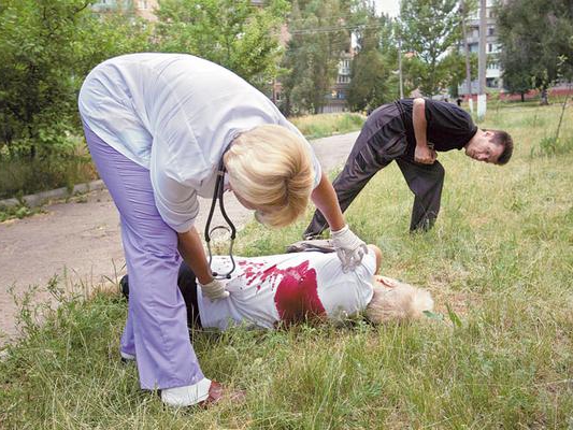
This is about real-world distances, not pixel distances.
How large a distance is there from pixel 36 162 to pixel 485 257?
21.1ft

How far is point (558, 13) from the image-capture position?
111ft

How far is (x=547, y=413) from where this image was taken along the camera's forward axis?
1835 millimetres

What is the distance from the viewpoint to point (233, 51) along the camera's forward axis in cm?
1385

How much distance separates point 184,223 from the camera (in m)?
2.10

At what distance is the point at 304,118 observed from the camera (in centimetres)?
2676

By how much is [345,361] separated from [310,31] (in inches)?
1790

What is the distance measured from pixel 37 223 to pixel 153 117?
4506mm

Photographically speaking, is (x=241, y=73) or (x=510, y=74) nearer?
(x=241, y=73)

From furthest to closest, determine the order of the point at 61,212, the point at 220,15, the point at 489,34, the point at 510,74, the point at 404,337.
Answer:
the point at 489,34
the point at 510,74
the point at 220,15
the point at 61,212
the point at 404,337

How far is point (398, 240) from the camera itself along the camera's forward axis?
160 inches

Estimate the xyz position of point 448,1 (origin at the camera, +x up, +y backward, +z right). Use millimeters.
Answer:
(21351, -54733, 16250)

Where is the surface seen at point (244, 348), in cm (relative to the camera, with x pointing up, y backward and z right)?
(-58, -236, -18)

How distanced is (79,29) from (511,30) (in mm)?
36531

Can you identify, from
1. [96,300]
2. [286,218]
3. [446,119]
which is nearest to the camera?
[286,218]

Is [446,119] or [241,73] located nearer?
[446,119]

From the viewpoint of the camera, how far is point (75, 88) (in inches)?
289

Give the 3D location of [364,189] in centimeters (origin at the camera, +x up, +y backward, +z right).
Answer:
(31, -678, 97)

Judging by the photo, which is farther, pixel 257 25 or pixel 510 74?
pixel 510 74

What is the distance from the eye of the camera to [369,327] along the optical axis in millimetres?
2480

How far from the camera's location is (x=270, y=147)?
5.67ft

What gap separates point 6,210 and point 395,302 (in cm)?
539

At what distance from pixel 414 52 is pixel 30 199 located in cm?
5638
